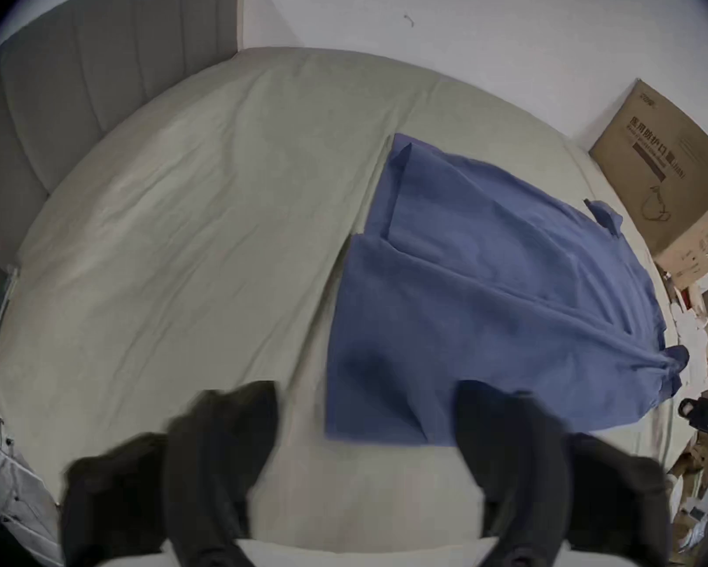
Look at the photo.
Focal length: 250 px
Operator: is the spot at (529, 174) further away than 20 in from cam
Options: Yes | No
Robot: No
Operator: The spot at (484, 227) to the spot at (529, 174), how far?
Options: 14.6 in | 3.9 in | 6.0 in | 9.4 in
Robot: 9.4 in
Operator: What's the depth of the spot at (484, 227) in this frame?
Options: 9.3 in | 6.1 in
Robot: 9.3 in
Operator: Taking the spot at (412, 432) as the closer one, how much farther is the spot at (442, 149)?
Options: 3.1 in | 31.1 in | 14.4 in | 6.7 in
Robot: 6.7 in
